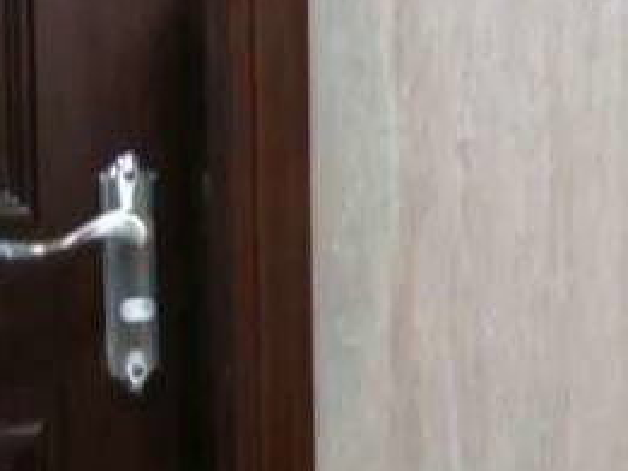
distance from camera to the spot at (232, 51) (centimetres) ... 63
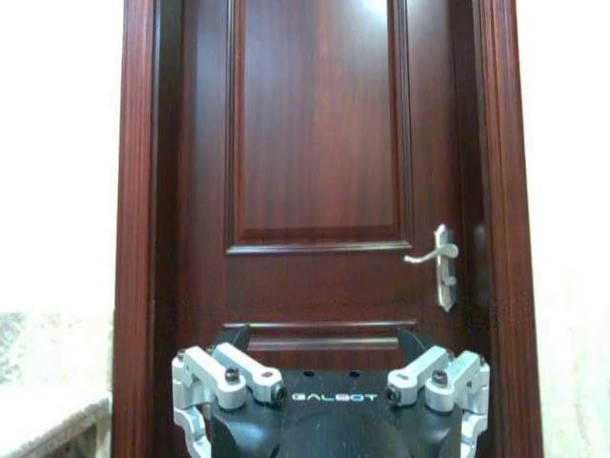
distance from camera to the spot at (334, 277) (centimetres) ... 71
